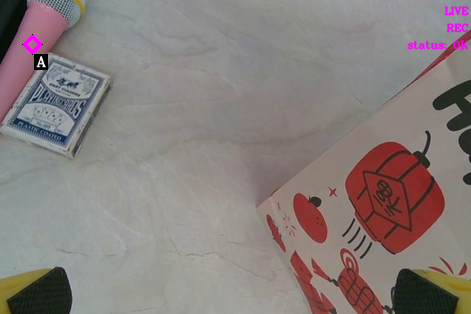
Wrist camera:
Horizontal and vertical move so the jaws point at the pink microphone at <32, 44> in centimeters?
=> Left: 18.7 centimetres and up: 3.6 centimetres.
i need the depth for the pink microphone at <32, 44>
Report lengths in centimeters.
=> Approximately 31.1 centimetres.
